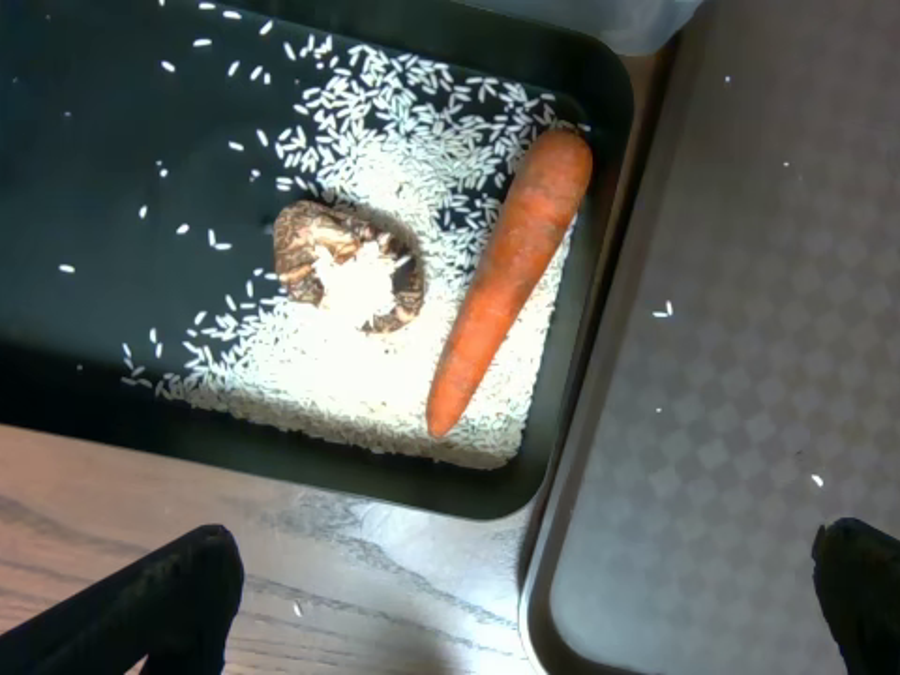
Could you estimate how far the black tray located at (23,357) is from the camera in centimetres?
Estimated at 25.4 centimetres.

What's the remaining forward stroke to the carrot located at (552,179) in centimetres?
Looks like 16.4 centimetres.

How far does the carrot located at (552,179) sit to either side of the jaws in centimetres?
Just about 0.9 centimetres right.

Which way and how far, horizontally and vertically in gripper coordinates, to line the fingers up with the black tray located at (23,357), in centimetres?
Go 21.3 centimetres left and 4.7 centimetres down.

